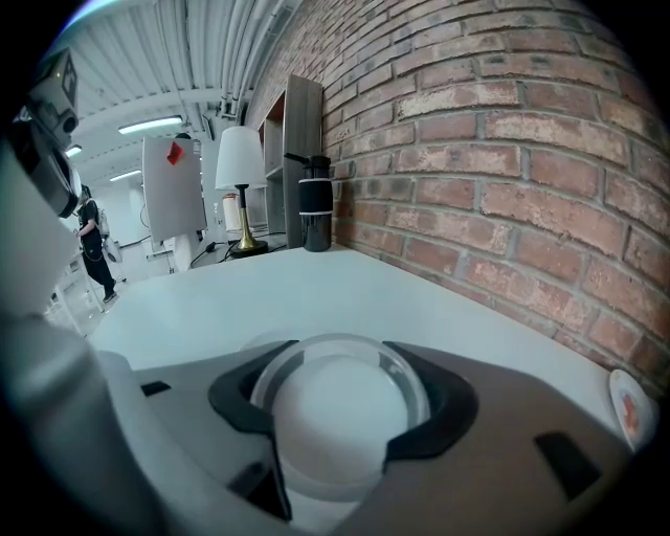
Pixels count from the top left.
From the look of it, point [367, 159] is 0.343 metres from the camera.
Measured from the camera, point [276, 320] is 0.187 metres away.
Point [470, 263] and point [354, 194] differ in depth, and the closer of them is point [470, 263].
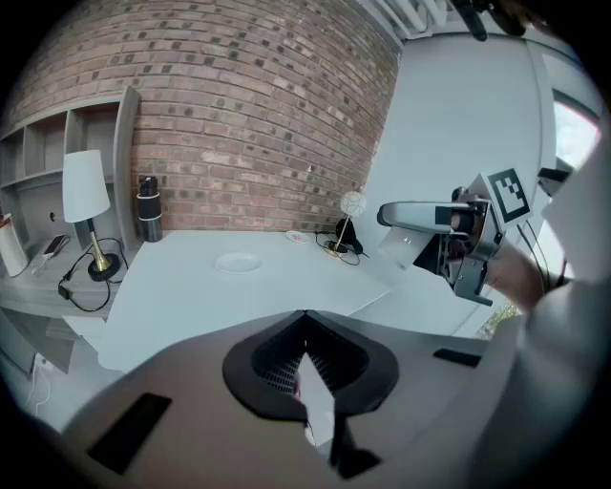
From the look of it, point [273, 152] is 0.624 metres from the camera.
Measured from the camera, the dish @ [237, 263] is 0.507 metres away.
Point [431, 216] and point [287, 160] differ in depth, and the closer of them is point [431, 216].
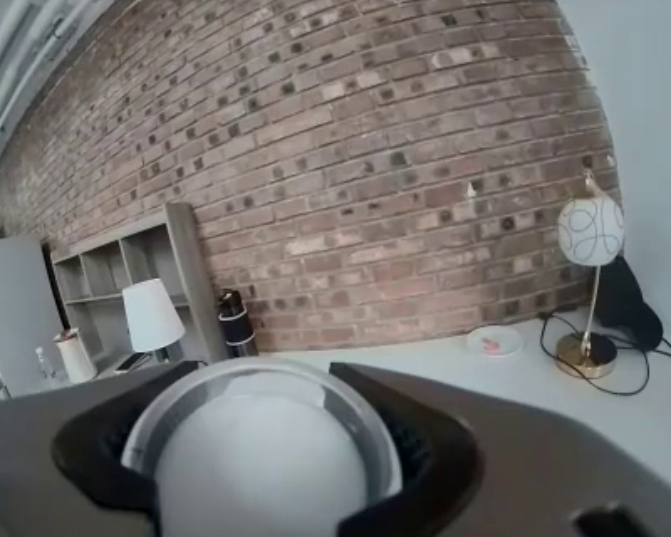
From the look of it, point [161, 403] is 0.068 metres from the camera.
Measured from the camera, point [71, 354] is 0.648 metres away.
Point [475, 182] and point [61, 229] differ in depth, and the closer of them is point [475, 182].
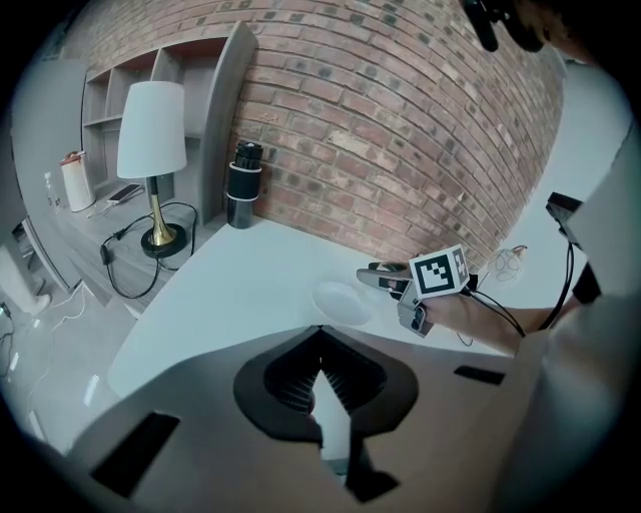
From the look of it, point [237, 240] is 0.413 metres from the camera.
Measured from the camera, the dish @ [339, 298] is 0.384 metres away.
Point [365, 245] and point [350, 136] differ in depth, and the closer of them is point [350, 136].
